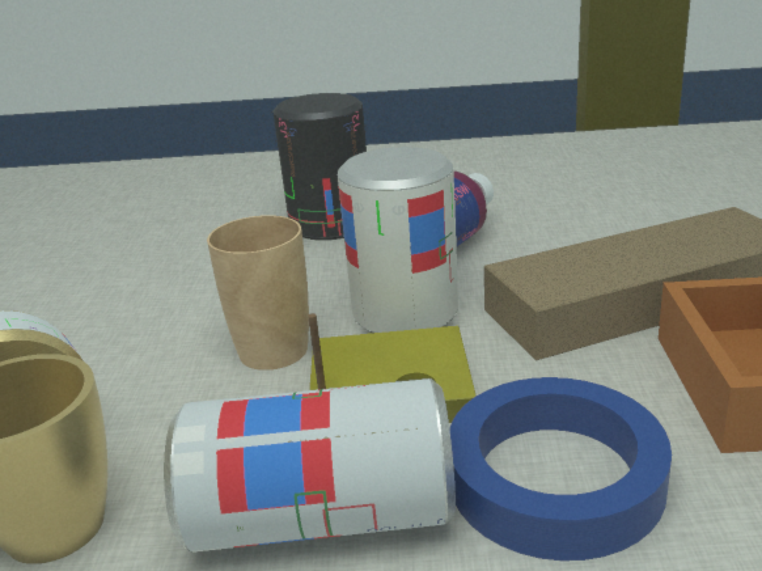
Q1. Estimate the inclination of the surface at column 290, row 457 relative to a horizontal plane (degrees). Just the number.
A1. 45

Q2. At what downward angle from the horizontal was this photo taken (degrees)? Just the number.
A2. 27

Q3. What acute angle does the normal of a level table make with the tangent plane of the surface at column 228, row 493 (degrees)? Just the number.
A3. 24

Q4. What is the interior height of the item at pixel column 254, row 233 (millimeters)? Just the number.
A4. 80

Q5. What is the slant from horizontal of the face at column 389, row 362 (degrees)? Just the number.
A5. 0

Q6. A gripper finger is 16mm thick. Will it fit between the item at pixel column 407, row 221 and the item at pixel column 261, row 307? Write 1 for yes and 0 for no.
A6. 1

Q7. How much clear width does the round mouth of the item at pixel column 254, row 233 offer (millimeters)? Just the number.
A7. 54

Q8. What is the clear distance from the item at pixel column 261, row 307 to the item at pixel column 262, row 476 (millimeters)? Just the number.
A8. 96

